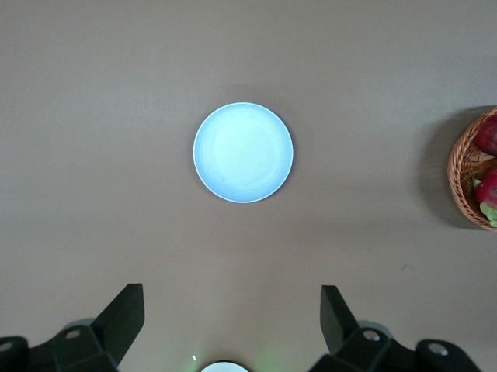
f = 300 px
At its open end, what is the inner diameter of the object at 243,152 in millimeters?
184 mm
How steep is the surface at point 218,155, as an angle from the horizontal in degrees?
3 degrees
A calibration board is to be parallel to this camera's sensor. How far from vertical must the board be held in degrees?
81 degrees
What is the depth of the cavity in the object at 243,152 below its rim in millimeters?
13 mm
